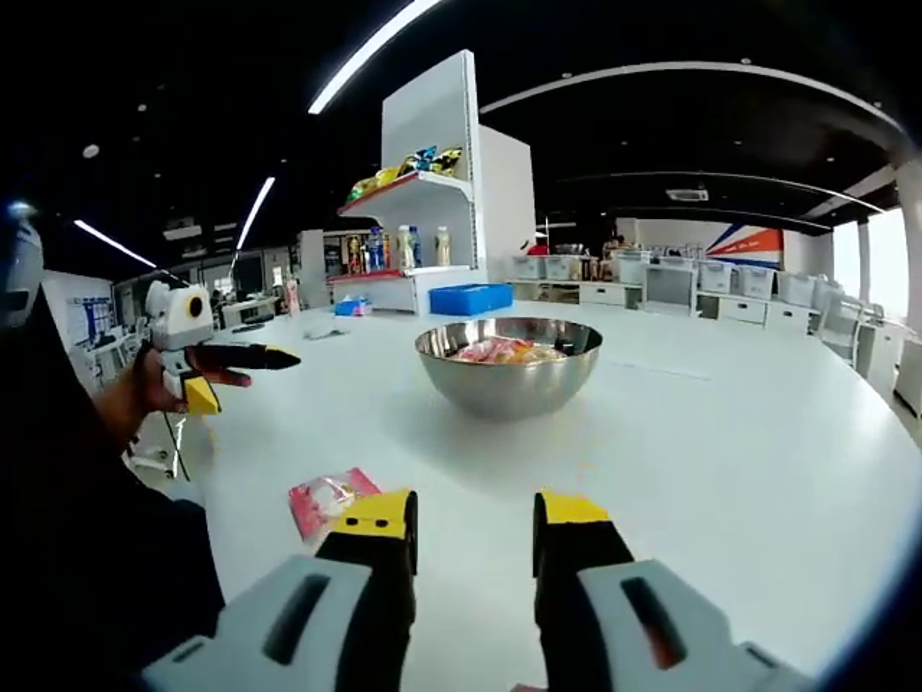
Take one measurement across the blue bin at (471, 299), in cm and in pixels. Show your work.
Actual span ≈ 30.9 cm
Opposite edges: (431, 299), (512, 299)
Span in the image = 512 - 431 = 81 px
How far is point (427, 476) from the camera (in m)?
0.24
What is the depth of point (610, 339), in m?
0.63
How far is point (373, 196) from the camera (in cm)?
116.9
